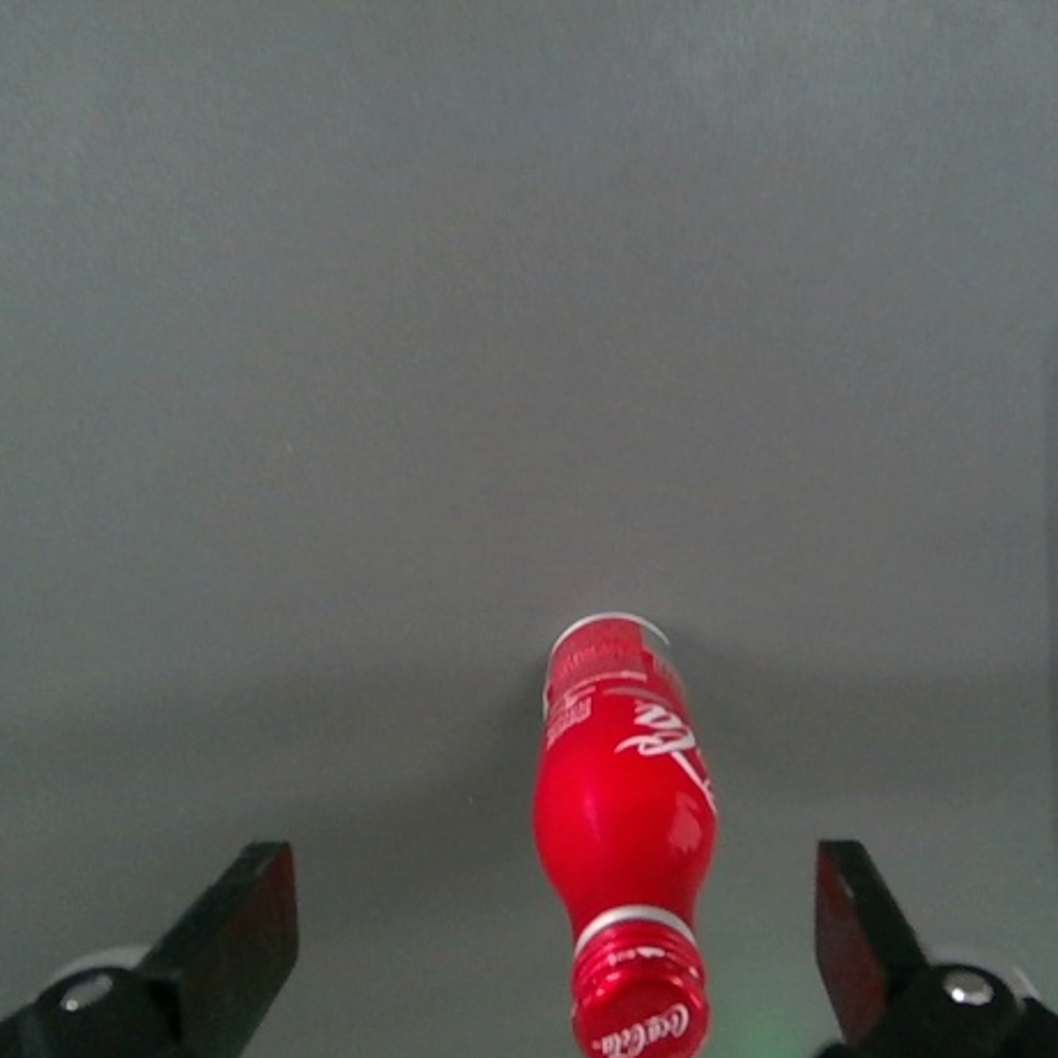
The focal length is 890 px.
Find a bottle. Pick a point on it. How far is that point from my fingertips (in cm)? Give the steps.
Where the fingertips would meet: pixel (546, 857), depth ~ 15.5 cm
Bottle: pixel (624, 799), depth ~ 22.5 cm
Ahead = object depth - fingertip depth = 22.5 - 15.5 = 7.0 cm
Right of the fingertips ~ 1.5 cm
Down from the fingertips ~ 0.9 cm
Total distance = sqrt(ahead**2 + right**2 + down**2) = sqrt(7.0**2 + 1.5**2 + 0.9**2) = 7.2 cm
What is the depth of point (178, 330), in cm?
30.9
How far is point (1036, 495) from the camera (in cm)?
34.2
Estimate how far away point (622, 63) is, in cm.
29.7
